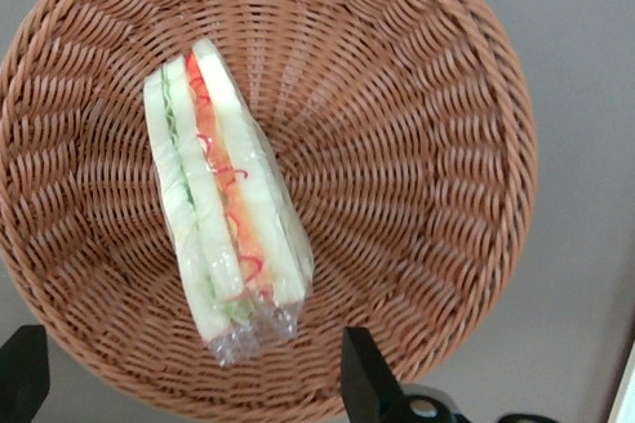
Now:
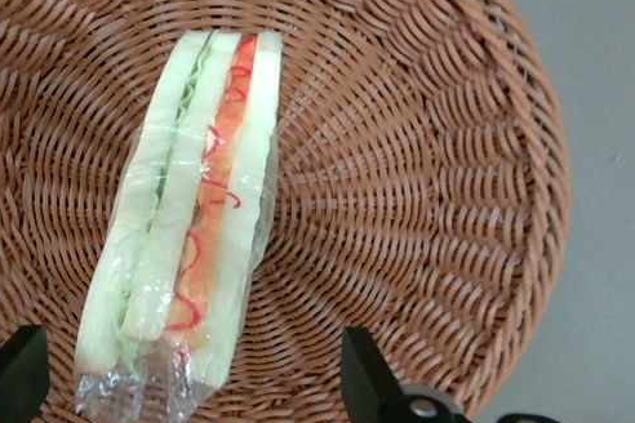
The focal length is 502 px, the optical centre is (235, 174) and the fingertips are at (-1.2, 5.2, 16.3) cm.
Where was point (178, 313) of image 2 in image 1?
[247, 268]
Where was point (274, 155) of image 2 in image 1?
[254, 125]
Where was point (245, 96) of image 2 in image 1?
[208, 97]
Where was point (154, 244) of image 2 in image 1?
[204, 234]
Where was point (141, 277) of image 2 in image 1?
[208, 260]
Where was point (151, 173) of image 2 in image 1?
[178, 191]
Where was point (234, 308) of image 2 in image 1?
[280, 243]
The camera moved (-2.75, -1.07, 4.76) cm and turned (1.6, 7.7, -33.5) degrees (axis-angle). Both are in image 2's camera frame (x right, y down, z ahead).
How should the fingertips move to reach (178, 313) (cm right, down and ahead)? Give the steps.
Match in image 1: (247, 268)
Lens distortion: small
Corrected for the turn = (247, 268) rotated by (-1.6, -7.7, 33.5) degrees = (124, 255)
Parallax in y = 255 - 313 = -58 px
Pixels from centre = 255 - 174 = 81 px
Depth = (focal length * move down - pixels from centre * move ahead) / parallax = (502 * (-1.07) - 81 * 4.76) / (-58) = (-537.14 - 385.56) / (-58) = -922.7 / (-58) = 15.9 cm
Right of the camera = (x - centre x) * depth / focal length = (178 - 235) * 15.9 / 502 = -1.8 cm
Down from the camera = (y - centre y) * depth / focal length = (313 - 174) * 15.9 / 502 = 4.4 cm
From the fingertips = (right, down, depth) - fingertips = (-1.8, 4.4, 15.9) - (-1.2, 5.2, 16.3) = (-0.6, -0.8, -0.4) cm
Between the fingers? yes
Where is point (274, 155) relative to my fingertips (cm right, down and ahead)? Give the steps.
Match in image 1: (254, 125)
Lens distortion: small
Corrected for the turn = (254, 125) rotated by (-1.6, -7.7, 33.5) degrees = (210, 138)
Parallax in x = 210 - 274 = -64 px
Pixels from centre = 210 - 235 = -25 px
Depth = (focal length * move right - pixels from centre * move ahead) / parallax = (502 * (-2.75) - (-25) * 4.76) / (-64) = (-1380.5 - (-119)) / (-64) = -1261.5 / (-64) = 19.7 cm
Right of the camera = (x - centre x) * depth / focal length = (274 - 235) * 19.7 / 502 = 1.5 cm
Down from the camera = (y - centre y) * depth / focal length = (155 - 174) * 19.7 / 502 = -0.7 cm
From the fingertips = (right, down, depth) - fingertips = (1.5, -0.7, 19.7) - (-1.2, 5.2, 16.3) = (2.7, -5.9, 3.4) cm
Between the fingers? no
